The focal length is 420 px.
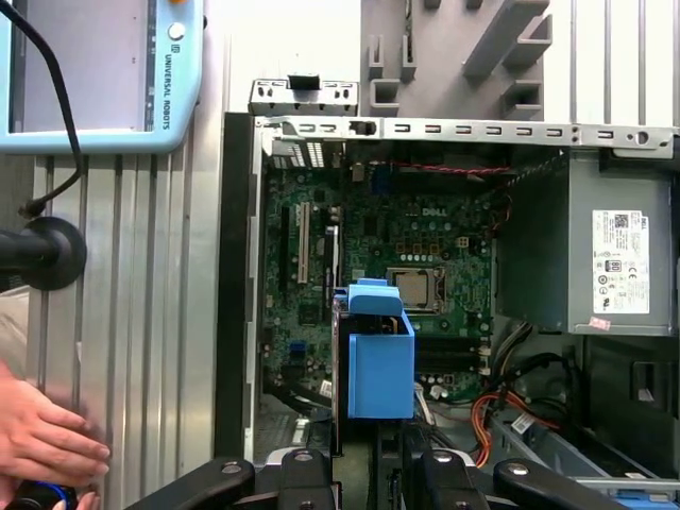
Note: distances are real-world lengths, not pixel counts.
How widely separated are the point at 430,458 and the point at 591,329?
0.259 m

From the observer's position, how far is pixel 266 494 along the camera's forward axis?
0.101 m

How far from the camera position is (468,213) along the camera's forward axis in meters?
0.454

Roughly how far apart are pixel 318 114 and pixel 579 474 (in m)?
0.375

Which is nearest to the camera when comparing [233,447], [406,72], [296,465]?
[296,465]

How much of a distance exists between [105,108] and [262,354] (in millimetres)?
313

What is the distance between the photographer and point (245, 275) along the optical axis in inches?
11.76

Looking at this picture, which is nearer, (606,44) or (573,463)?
(573,463)

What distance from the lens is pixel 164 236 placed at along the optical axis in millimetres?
472

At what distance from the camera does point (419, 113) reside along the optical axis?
1.542 ft

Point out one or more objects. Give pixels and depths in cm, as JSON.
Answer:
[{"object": "teach pendant", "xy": [96, 75], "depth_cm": 44.9}, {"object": "motherboard", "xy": [425, 266], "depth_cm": 45.1}]

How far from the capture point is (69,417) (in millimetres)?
444

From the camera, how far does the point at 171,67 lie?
43.7cm

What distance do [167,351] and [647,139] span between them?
1.603 feet

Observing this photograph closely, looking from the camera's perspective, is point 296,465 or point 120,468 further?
point 120,468

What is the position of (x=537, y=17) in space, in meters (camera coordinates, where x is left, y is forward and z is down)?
(-0.224, 0.472, -0.276)

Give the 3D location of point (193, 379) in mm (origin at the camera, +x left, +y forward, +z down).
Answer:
(164, 468, 134)

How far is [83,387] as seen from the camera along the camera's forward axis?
46.9 cm
